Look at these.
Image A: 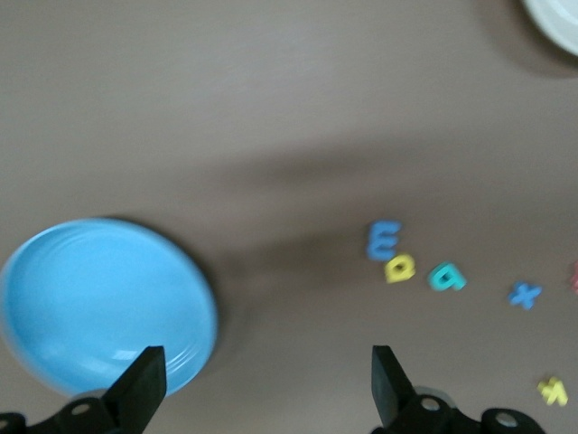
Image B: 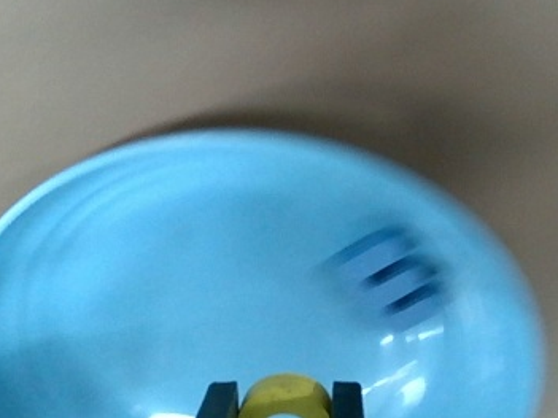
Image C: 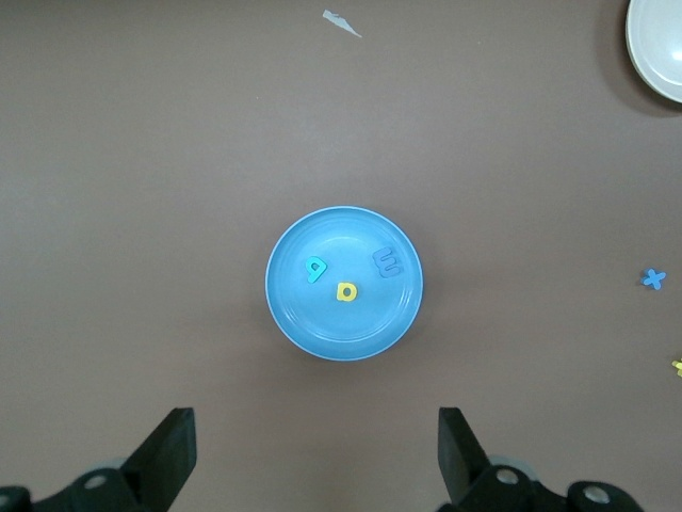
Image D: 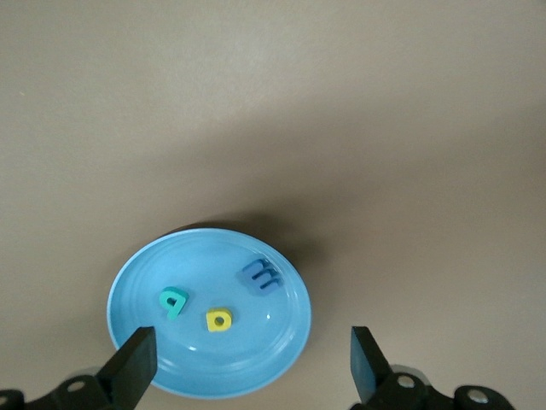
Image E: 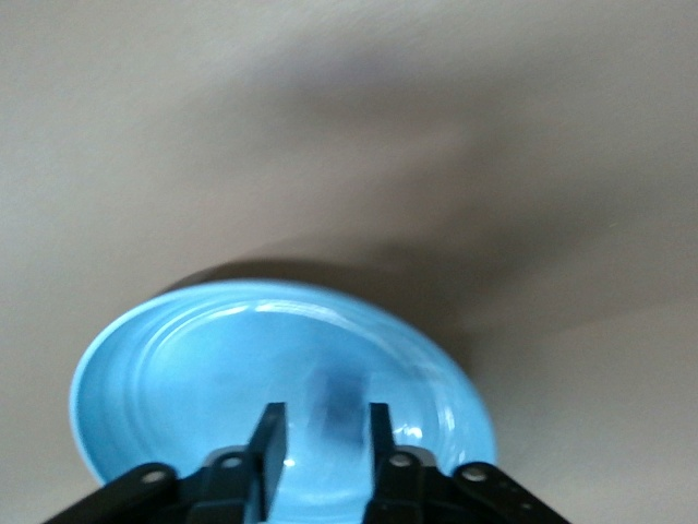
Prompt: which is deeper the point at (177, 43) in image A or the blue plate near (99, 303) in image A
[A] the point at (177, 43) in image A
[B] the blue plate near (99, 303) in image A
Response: [B] the blue plate near (99, 303) in image A

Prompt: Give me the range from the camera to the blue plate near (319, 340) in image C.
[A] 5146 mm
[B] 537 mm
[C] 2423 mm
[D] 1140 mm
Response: [B] 537 mm

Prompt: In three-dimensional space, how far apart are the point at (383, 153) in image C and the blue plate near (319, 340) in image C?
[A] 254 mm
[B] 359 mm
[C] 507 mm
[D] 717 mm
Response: [A] 254 mm

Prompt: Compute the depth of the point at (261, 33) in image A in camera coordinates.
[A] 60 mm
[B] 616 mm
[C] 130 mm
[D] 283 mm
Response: [D] 283 mm

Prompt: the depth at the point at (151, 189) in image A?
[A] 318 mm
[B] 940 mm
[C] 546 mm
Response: [A] 318 mm

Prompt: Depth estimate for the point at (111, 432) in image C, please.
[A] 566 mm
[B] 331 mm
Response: [A] 566 mm

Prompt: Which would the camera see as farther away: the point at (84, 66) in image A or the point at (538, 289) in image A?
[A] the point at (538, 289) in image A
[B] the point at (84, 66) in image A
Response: [A] the point at (538, 289) in image A

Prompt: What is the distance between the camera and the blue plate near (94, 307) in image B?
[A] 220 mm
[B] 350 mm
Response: [A] 220 mm

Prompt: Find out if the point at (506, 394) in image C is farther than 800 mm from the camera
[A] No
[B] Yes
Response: [A] No

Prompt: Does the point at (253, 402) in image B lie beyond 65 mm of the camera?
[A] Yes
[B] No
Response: [A] Yes

